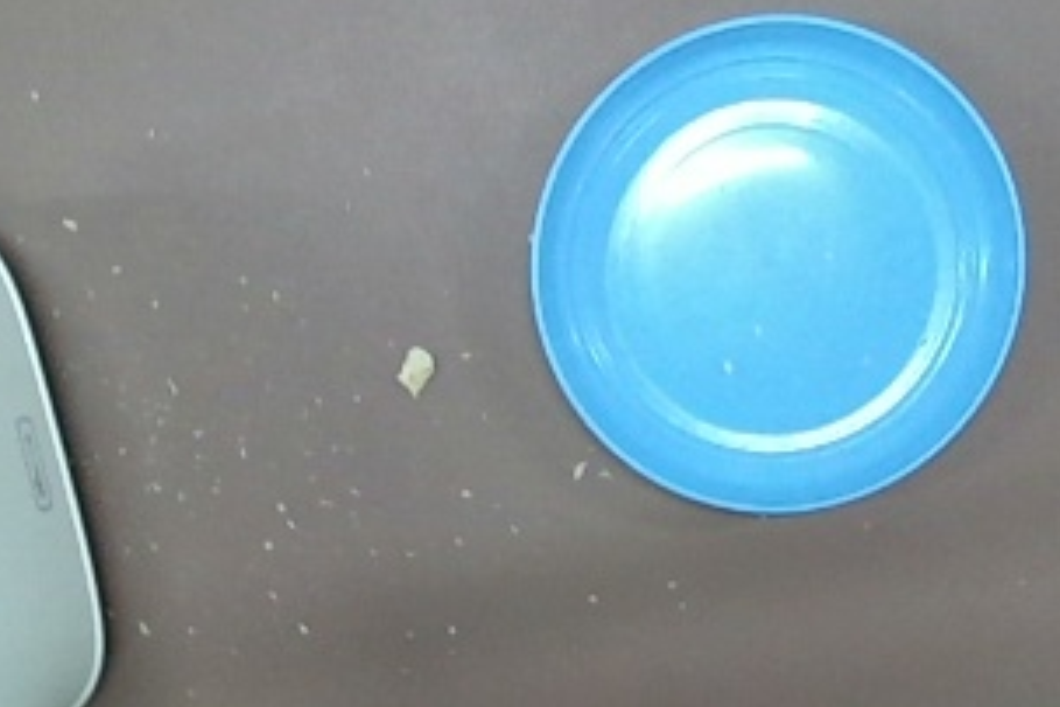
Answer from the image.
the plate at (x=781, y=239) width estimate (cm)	20
